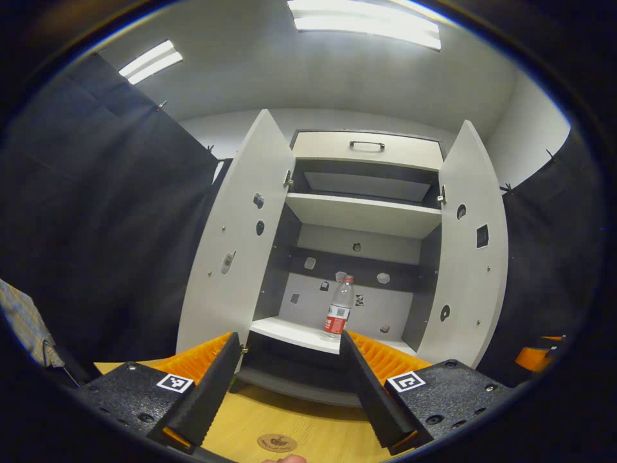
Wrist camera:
Query: What's the depth to the surface at 160,127?
Result: 29.2 in or so.
Query: Can you tell how far the surface at 360,299 is from the camera?
Result: Close to 27.4 in.
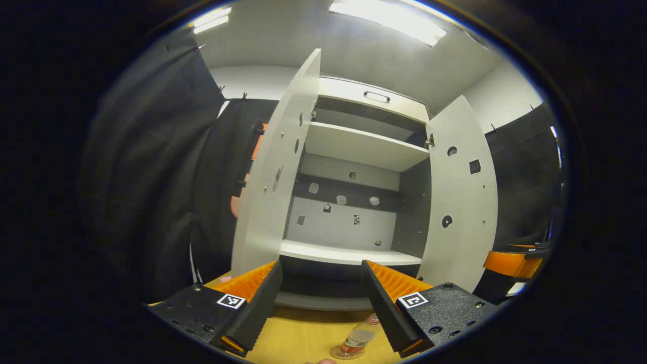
Query: What's the depth to the surface at 203,199?
Result: 30.8 in or so.
Query: Can you tell how far the surface at 204,276 is from the camera?
Result: Close to 28.4 in.
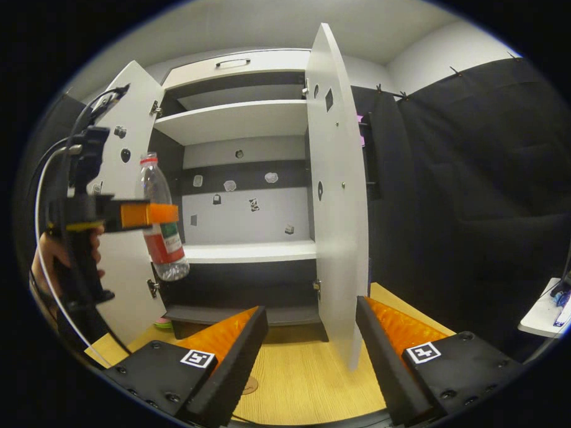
Query: What's the depth to the surface at 398,123?
Result: 36.7 in or so.
Query: Can you tell how far the surface at 292,216 is from the camera?
Result: Close to 30.6 in.
